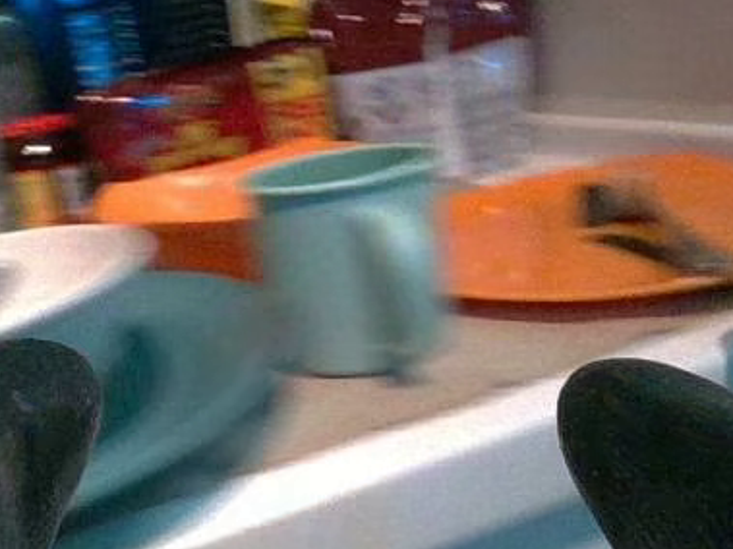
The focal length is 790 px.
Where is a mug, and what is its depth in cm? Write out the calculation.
Location: (351, 256)
Edges: (259, 270), (441, 259)
Apparent size = √((441 − 259)² + (270 − 259)²) = 182 px
Physical size ≈ 7.1 cm
Depth = focal length × physical size / apparent size = 790 × 7.1 / 182 = 30.8 cm
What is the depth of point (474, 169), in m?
0.607
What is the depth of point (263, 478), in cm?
25.3
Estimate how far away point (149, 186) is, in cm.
50.5
